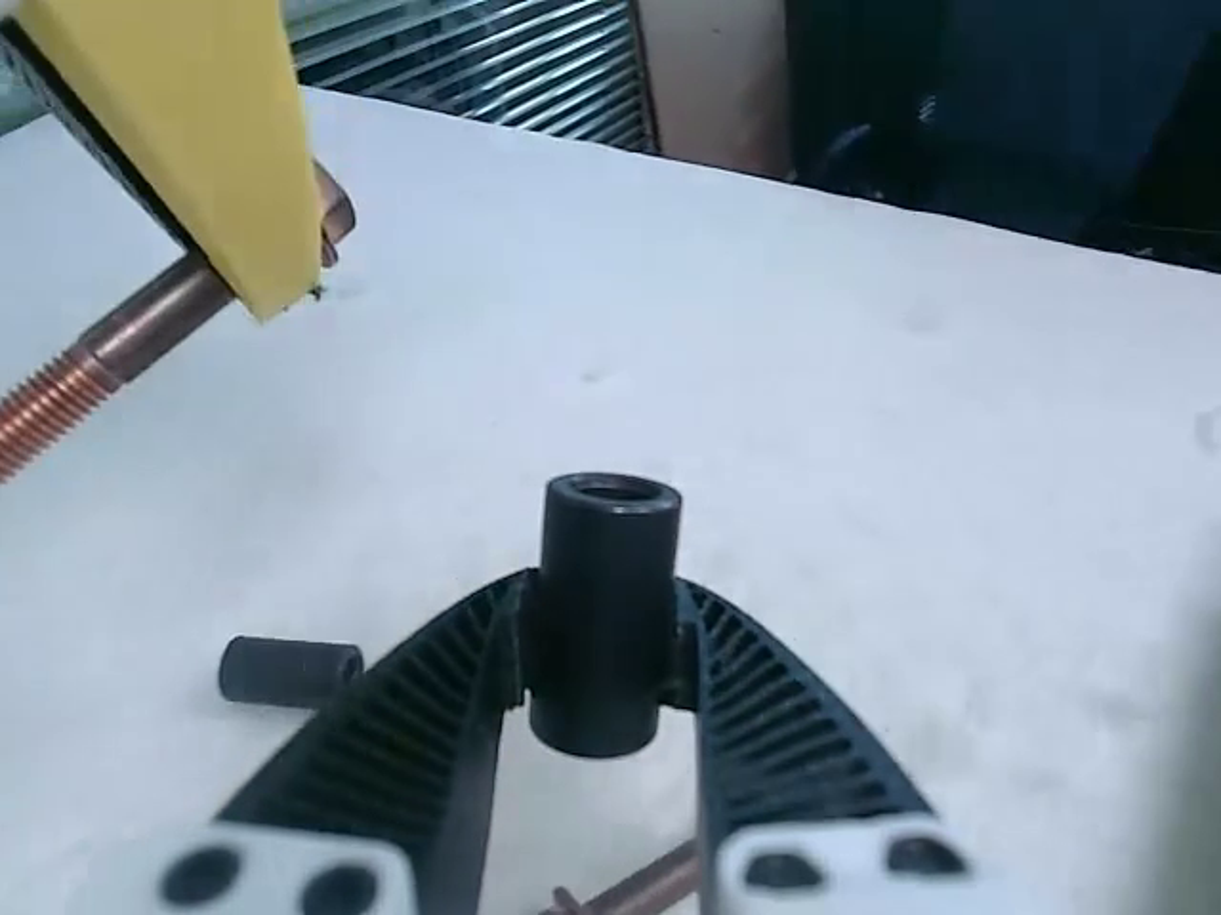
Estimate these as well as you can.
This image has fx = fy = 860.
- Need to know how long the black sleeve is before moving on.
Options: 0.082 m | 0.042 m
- 0.042 m
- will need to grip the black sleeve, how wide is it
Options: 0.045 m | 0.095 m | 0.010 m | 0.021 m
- 0.021 m
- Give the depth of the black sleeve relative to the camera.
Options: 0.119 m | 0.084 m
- 0.119 m
